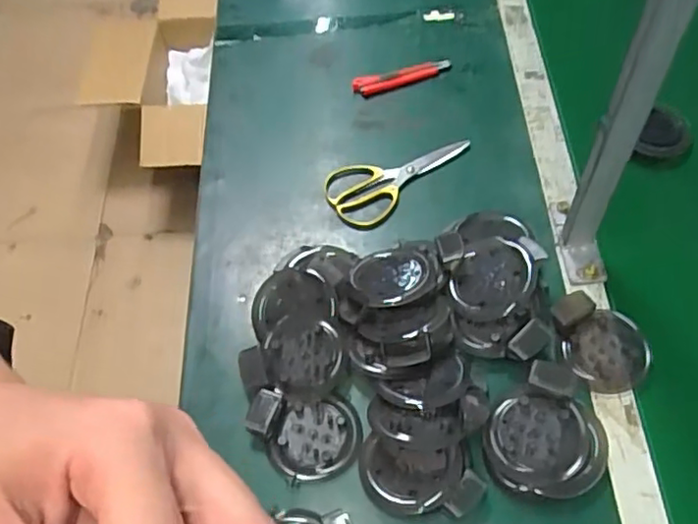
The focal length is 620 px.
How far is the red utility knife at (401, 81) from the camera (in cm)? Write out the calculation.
Opposite edges: (352, 90), (449, 69)
Physical span across the view ~ 13.1 cm
Apparent span = sqrt((449 - 352)**2 + (90 - 69)**2) = 99 px
Depth = focal length * physical span / apparent span = 620 * 13.1 / 99 = 82.0 cm
